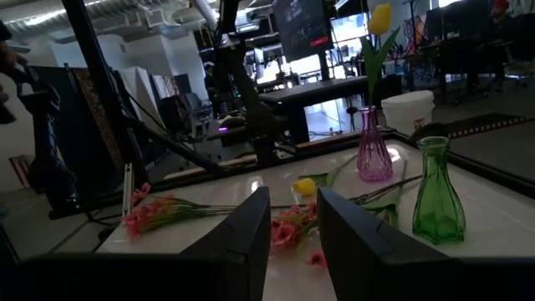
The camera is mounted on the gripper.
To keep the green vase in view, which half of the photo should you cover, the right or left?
left

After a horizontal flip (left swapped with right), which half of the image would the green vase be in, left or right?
left

